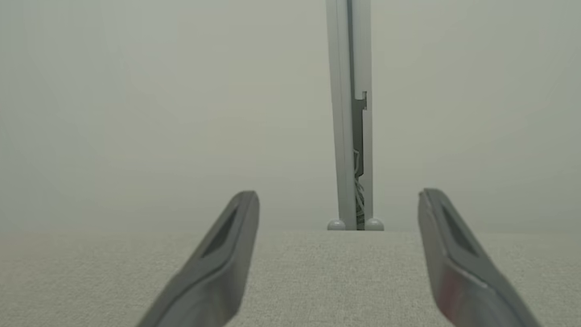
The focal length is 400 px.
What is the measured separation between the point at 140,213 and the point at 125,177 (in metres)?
0.087

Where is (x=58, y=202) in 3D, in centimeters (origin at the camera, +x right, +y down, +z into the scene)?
(-53.2, 9.1, 97.0)

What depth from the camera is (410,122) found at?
0.699 meters

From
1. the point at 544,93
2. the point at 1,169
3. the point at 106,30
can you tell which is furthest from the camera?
the point at 1,169

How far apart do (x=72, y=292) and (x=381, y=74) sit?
1.786 ft

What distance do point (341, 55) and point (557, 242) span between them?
1.468ft

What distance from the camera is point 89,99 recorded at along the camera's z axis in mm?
853

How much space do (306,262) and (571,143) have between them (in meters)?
0.530

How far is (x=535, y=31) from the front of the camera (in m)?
0.596

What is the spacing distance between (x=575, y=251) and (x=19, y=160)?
1080 millimetres

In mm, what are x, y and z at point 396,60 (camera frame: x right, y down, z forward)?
(182, -178, 671)

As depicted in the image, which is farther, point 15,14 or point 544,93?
point 15,14

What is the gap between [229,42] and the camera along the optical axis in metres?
0.736

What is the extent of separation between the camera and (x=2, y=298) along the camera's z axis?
0.414m

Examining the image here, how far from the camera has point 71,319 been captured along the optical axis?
365 millimetres

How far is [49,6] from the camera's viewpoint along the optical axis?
80.8 cm

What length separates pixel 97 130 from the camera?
2.864 ft

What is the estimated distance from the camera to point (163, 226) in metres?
0.911

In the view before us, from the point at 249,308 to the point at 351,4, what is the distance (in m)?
0.530

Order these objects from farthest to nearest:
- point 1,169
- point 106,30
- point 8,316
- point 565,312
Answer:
point 1,169 > point 106,30 > point 8,316 > point 565,312

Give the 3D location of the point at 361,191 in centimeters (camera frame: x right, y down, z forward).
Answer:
(14.1, 5.6, 77.6)

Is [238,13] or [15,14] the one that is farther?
[15,14]

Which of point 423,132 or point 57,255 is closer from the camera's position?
point 57,255
